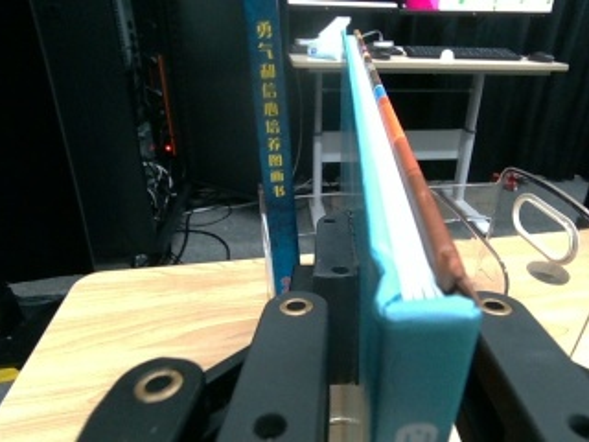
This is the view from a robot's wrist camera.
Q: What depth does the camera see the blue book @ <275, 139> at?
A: 11.2 cm
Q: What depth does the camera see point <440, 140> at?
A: 190.7 cm
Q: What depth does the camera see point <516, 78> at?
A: 201.6 cm
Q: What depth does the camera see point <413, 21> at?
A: 180.9 cm
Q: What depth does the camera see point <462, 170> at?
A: 193.0 cm
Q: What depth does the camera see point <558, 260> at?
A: 30.8 cm
